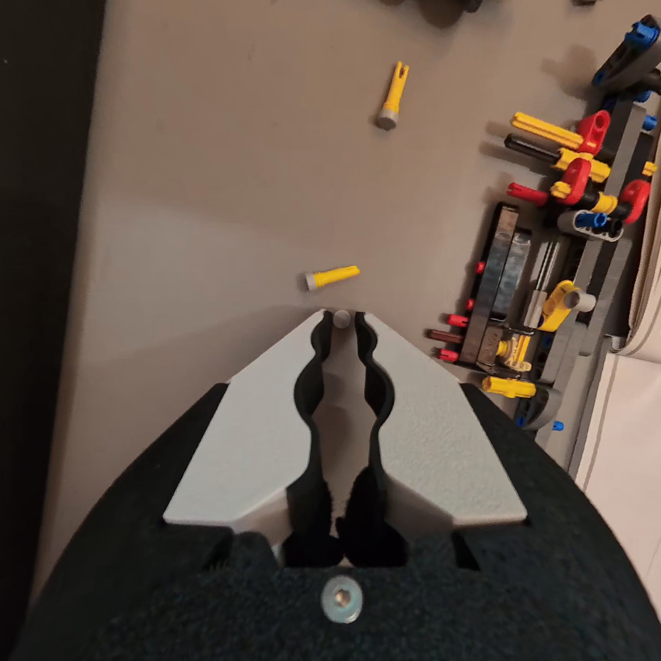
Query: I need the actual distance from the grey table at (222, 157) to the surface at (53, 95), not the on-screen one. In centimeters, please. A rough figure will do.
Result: 5 cm
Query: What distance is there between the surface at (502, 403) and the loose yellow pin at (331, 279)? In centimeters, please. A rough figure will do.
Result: 10 cm
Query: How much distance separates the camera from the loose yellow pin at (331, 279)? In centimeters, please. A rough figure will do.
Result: 15 cm
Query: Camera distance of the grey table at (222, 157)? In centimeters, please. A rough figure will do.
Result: 14 cm
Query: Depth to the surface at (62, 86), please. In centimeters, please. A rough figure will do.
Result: 12 cm
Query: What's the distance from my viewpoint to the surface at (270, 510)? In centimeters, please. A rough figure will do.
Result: 6 cm
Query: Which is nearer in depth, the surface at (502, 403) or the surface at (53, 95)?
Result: The surface at (53, 95)
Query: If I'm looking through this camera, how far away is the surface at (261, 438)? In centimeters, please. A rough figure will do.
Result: 8 cm
